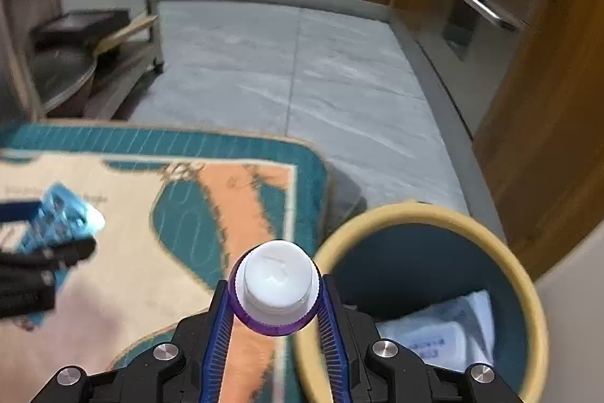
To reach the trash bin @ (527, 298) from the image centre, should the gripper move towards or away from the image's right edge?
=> towards
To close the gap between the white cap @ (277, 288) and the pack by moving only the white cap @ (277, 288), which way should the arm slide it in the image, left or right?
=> left
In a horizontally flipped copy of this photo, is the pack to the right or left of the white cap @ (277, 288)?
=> right
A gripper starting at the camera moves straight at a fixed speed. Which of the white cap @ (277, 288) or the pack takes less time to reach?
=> the white cap
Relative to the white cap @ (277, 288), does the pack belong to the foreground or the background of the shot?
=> the background
